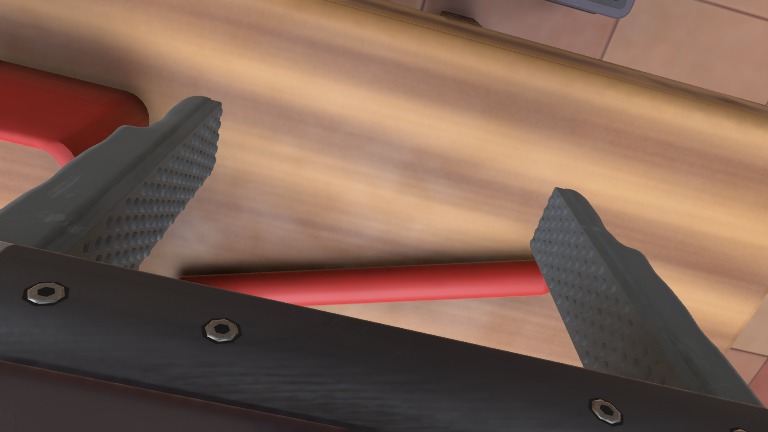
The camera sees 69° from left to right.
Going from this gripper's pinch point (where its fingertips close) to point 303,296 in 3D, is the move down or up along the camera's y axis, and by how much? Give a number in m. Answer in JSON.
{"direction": "down", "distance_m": 0.049}

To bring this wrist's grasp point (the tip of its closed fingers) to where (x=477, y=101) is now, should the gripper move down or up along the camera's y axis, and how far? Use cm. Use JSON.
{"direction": "up", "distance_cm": 3.4}

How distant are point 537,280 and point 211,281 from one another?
0.148 m

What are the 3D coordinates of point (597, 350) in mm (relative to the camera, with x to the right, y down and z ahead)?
(52, 33, 134)

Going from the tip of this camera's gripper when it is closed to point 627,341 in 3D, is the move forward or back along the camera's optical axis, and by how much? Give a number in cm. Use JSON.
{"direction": "back", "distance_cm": 6.2}

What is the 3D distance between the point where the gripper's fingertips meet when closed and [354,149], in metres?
0.055

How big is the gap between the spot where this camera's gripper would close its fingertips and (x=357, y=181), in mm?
59

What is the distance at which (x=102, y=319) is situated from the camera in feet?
0.210

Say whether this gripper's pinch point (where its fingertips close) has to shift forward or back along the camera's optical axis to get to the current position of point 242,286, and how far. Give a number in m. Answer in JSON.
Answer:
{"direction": "forward", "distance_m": 0.067}

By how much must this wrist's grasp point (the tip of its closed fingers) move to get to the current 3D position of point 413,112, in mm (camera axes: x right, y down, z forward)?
(12, -30, 44)

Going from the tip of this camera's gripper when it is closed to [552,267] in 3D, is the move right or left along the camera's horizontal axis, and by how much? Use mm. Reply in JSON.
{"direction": "right", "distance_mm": 52}

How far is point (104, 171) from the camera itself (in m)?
0.115

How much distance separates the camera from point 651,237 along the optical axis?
25.4 centimetres

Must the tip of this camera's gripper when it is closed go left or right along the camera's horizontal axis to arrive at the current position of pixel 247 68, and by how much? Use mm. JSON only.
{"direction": "left", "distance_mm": 55}

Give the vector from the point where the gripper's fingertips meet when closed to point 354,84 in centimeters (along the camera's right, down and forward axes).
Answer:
(-1.2, -4.0, 3.9)

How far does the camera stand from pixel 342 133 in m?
0.234

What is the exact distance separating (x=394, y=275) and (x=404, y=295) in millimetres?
10

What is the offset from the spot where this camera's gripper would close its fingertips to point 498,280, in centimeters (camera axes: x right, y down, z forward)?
(5.1, 4.2, 6.2)

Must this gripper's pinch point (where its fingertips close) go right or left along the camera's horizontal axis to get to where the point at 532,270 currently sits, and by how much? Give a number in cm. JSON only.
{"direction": "right", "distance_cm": 6.6}
